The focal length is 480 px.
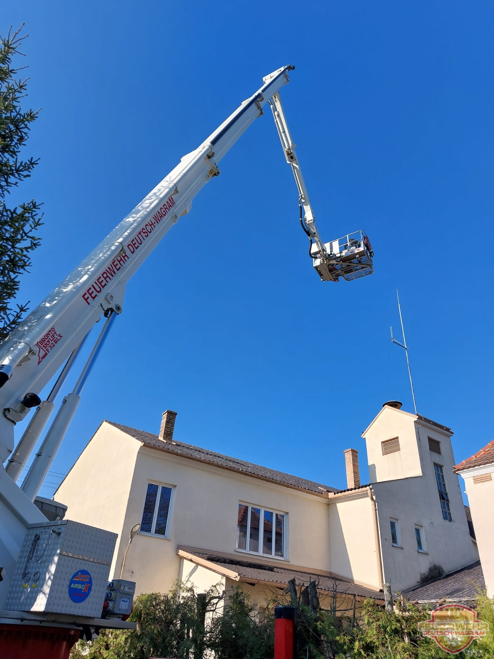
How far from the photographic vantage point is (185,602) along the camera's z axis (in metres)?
11.5

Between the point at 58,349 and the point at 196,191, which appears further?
the point at 196,191

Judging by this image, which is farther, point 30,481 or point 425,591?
point 425,591

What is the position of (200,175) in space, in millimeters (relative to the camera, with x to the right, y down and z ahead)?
(-1032, -3411, 10680)

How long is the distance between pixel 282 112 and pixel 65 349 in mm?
12110

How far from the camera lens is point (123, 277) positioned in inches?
338

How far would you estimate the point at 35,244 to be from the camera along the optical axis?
8.27m

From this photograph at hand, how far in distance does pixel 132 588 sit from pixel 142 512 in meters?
9.39

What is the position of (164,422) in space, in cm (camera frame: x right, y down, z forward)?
(-328, 370, 1903)

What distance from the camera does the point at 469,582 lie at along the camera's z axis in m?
16.3

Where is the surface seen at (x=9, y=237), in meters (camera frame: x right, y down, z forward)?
(-4.01, -1.55, 8.11)

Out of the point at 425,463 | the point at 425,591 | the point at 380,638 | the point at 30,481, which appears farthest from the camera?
the point at 425,463

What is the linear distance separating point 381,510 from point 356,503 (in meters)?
1.17

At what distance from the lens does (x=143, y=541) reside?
49.1 ft

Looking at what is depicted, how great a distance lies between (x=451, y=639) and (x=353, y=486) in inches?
573

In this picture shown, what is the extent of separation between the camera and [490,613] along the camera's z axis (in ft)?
26.5

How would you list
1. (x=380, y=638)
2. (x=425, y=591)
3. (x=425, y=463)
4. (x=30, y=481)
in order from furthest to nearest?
(x=425, y=463) > (x=425, y=591) > (x=380, y=638) > (x=30, y=481)

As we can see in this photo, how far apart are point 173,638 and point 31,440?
6976mm

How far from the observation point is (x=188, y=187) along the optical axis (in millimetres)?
10258

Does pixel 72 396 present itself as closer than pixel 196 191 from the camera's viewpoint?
Yes

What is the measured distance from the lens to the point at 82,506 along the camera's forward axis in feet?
59.4

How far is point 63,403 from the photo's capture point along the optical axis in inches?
294

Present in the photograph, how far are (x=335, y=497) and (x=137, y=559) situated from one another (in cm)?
958
